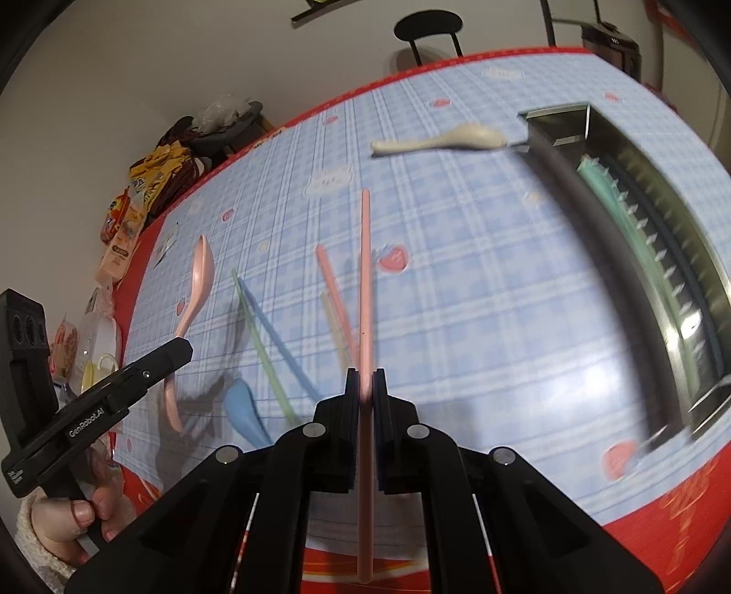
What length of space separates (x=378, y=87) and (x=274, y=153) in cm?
21.6

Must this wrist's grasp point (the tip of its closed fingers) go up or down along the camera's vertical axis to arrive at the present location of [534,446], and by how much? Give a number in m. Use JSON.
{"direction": "down", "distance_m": 0.049}

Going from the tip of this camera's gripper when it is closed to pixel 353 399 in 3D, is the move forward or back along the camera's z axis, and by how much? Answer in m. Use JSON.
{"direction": "back", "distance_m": 0.031}

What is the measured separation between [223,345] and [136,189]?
90.4 cm

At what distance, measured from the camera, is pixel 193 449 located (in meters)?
0.240

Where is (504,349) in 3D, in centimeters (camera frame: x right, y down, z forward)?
(9.0, 2.9, 16.3)

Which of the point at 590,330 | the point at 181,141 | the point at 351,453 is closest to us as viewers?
the point at 351,453

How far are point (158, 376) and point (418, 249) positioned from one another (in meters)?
0.211

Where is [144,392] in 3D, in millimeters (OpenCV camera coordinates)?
(-133, 54, 126)

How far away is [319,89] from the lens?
936 millimetres

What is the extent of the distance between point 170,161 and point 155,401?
0.862 m

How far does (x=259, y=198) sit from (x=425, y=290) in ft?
0.952

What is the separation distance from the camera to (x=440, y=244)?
213 millimetres

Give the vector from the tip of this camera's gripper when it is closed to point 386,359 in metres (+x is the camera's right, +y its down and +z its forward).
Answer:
(0.015, 0.003, 0.066)

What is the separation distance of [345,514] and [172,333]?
0.338m

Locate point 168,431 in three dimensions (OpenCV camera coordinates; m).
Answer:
(-0.251, 0.164, 0.269)

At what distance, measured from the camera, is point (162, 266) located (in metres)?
0.449

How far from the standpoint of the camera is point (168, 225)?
0.531 meters

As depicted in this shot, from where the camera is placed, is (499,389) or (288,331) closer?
(499,389)

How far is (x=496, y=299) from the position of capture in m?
0.178

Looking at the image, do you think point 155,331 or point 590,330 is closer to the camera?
point 590,330

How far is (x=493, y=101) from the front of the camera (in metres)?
0.258

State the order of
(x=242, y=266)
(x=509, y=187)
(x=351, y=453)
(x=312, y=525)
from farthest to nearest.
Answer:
1. (x=242, y=266)
2. (x=509, y=187)
3. (x=312, y=525)
4. (x=351, y=453)

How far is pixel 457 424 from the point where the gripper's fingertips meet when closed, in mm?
75

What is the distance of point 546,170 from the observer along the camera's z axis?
0.195 metres

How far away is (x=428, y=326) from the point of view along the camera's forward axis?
0.192 metres
